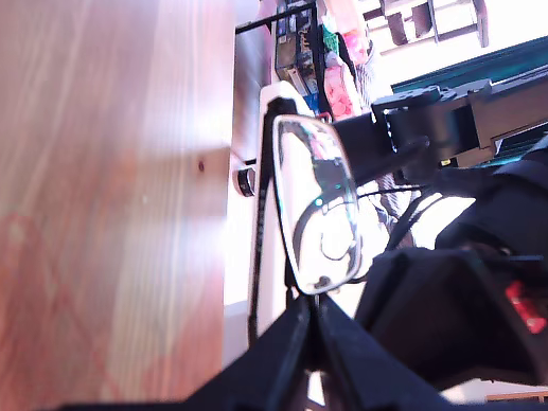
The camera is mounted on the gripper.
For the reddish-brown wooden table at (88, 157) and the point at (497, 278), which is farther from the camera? The reddish-brown wooden table at (88, 157) is more distant.
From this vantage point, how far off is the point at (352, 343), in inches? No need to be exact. Somewhere near 4 in.
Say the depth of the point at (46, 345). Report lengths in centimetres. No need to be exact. It's roughly 17 cm from the lens.
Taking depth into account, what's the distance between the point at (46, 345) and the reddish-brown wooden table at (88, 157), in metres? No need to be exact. 0.08 m
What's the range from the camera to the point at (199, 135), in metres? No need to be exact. Roughly 0.29 m.
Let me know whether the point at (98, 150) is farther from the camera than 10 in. Nope
